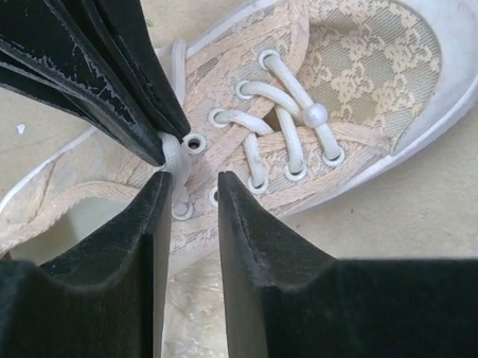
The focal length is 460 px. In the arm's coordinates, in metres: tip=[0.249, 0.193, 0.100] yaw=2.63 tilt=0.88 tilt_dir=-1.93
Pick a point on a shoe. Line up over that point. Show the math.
Shoe: at (340, 71)
Where the gripper would land: (207, 170)
Offset right in the picture: about 0.052 m
Offset up in the picture: about 0.040 m
Picture right, in the arm's axes = (cos(yaw), sin(yaw)) = (cos(2.63), sin(2.63)) = (-0.872, 0.490)
Picture up, in the arm's axes = (-sin(yaw), cos(yaw)) = (-0.490, -0.872)
Move = offset right * picture right + offset up * picture up = 0.052 * (-0.872, 0.490) + 0.040 * (-0.490, -0.872) = (-0.065, -0.009) m
Goal = tip + move = (0.249, 0.193) + (-0.065, -0.009) = (0.184, 0.184) m
Length of the move = sqrt((-0.065)^2 + (-0.009)^2) = 0.066 m
Lined up to begin with (within 0.02 m)? 0.066 >= 0.02, so no
